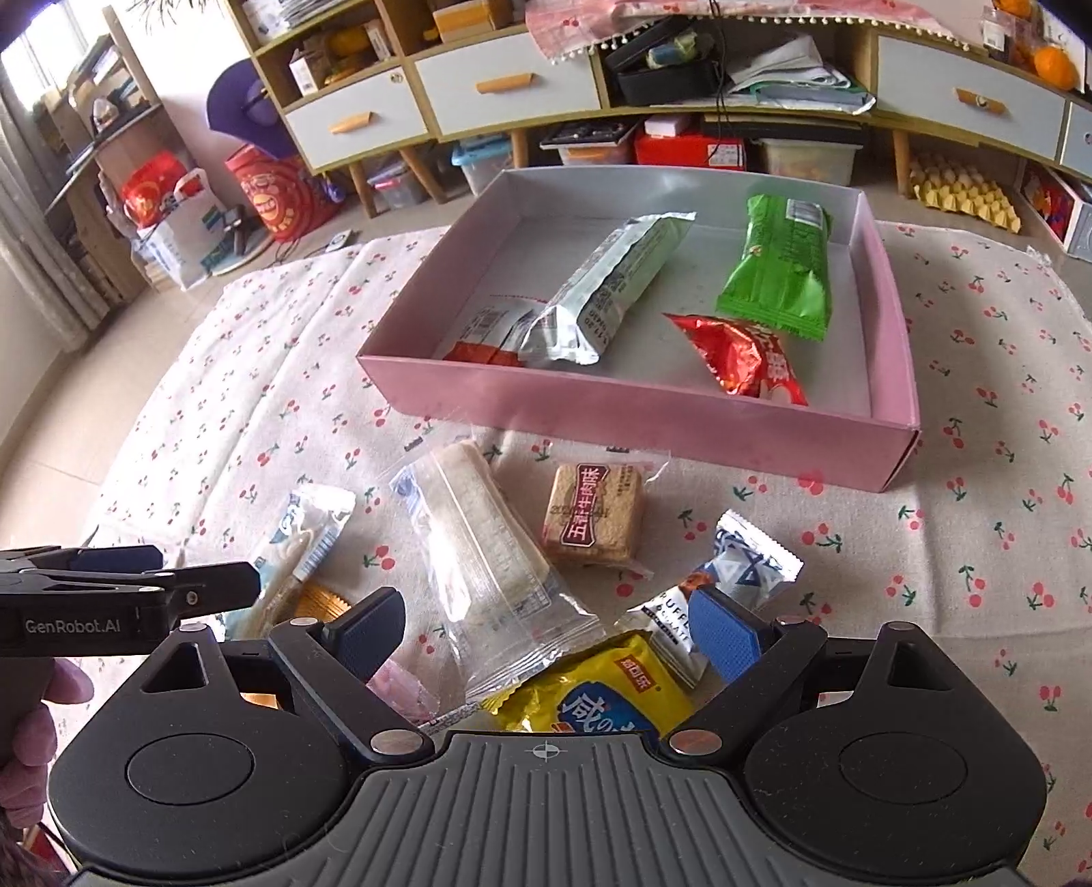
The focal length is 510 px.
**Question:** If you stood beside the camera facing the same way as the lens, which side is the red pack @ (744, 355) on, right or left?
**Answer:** Right.

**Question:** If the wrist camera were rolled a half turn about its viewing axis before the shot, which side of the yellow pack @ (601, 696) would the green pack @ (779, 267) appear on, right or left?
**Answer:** Left.

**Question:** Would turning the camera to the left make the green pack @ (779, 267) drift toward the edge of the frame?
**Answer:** Yes.

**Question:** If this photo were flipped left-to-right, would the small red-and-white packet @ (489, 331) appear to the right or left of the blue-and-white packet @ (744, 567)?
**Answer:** Right.

